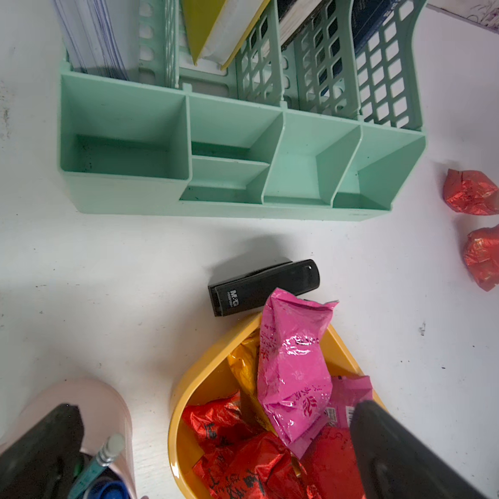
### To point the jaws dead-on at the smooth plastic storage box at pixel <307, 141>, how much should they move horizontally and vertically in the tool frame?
3.4 inches right, 2.0 inches up

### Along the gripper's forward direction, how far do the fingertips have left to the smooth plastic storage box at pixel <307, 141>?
9.3 inches

